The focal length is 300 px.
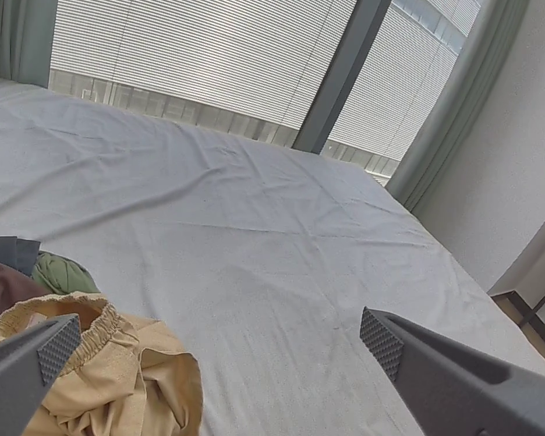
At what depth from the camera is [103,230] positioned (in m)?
0.550

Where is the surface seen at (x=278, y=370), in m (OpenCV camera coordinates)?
(0.017, 0.267, 0.517)

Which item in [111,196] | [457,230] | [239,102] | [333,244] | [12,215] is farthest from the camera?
[457,230]

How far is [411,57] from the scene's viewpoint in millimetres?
1516

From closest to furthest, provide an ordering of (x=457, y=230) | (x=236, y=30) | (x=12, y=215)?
(x=12, y=215) < (x=236, y=30) < (x=457, y=230)

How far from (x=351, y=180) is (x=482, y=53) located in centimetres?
121.9

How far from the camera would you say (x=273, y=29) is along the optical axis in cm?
122.1

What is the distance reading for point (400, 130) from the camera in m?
1.812

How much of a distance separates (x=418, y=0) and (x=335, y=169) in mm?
1036

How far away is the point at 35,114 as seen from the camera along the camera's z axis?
71.7 centimetres

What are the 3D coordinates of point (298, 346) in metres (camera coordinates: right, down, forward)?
(0.056, 0.246, 0.578)

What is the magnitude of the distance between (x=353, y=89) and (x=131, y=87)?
3.658 feet

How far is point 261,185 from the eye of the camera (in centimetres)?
103.2

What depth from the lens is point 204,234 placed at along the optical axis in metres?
0.699

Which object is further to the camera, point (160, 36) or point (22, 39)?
point (160, 36)

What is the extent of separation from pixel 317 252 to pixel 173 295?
0.450 metres

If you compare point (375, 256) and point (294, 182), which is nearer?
point (375, 256)

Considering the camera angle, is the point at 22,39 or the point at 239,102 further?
the point at 239,102

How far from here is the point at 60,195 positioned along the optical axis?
549 mm

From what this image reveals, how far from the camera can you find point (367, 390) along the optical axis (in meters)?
0.559

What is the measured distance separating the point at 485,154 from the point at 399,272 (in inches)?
57.21

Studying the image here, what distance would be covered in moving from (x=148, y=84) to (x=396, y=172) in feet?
5.248

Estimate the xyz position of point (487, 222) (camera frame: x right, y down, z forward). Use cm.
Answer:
(139.3, 7.4, 180.8)
